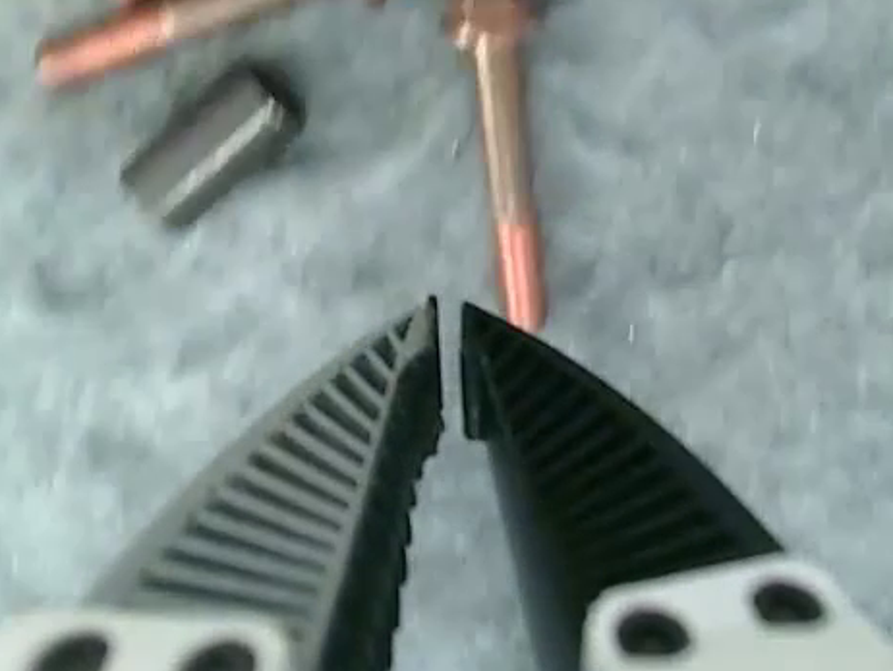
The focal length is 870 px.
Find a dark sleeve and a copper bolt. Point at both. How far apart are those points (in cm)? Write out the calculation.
Dark sleeve: pixel (207, 147), depth ≈ 17.2 cm
Copper bolt: pixel (497, 128), depth ≈ 17.1 cm
Difference across the image ≈ 5.7 cm
Depth difference = 17.2 - 17.1 = 0.1 cm
Distance = sqrt(difference across the image^2 + depth difference^2) = sqrt(5.7^2 + 0.1^2) = 5.7 cm
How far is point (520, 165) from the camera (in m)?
0.175
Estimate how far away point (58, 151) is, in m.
0.180
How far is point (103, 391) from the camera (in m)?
0.202
